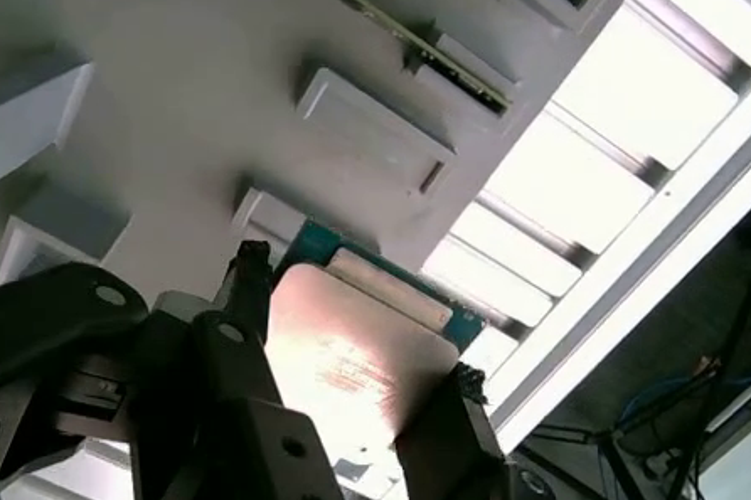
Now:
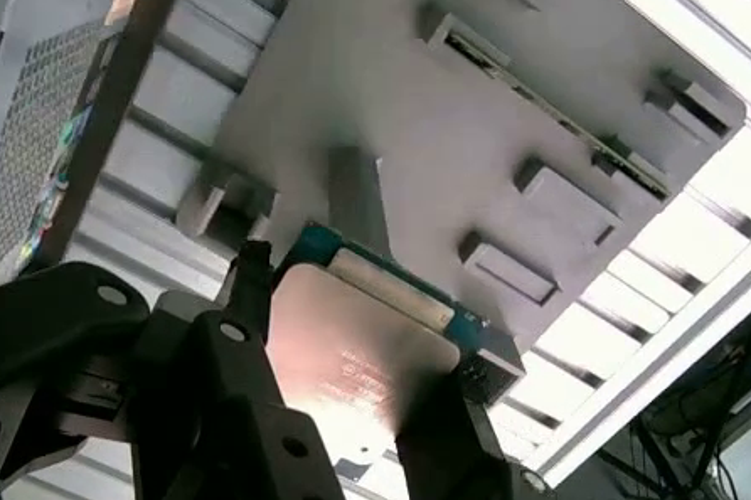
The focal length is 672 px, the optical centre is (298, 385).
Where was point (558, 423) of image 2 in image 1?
hidden
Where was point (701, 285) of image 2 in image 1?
[594, 258]
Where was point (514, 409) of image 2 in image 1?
hidden
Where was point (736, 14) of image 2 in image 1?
out of view
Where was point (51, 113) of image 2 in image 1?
out of view
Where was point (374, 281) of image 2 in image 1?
moved
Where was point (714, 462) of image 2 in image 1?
[690, 485]
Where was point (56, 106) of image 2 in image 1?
out of view
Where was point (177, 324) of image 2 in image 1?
on the gripper
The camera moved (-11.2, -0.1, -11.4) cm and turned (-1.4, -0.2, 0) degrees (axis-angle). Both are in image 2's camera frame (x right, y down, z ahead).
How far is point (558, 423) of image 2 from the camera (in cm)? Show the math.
Match in image 1: hidden, so can't triangulate
Depth by eye ≈ 44.7 cm
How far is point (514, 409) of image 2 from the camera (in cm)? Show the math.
Match in image 1: hidden, so can't triangulate
Depth by eye ≈ 44.0 cm
